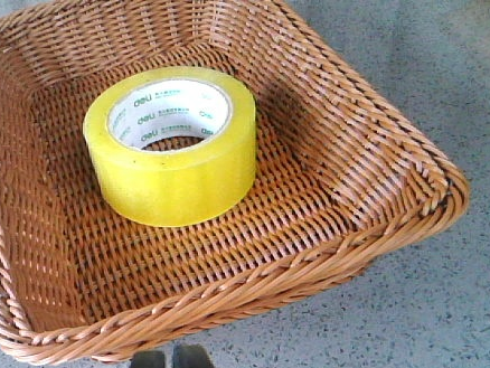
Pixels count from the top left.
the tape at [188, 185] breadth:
104 millimetres
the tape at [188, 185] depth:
324 millimetres
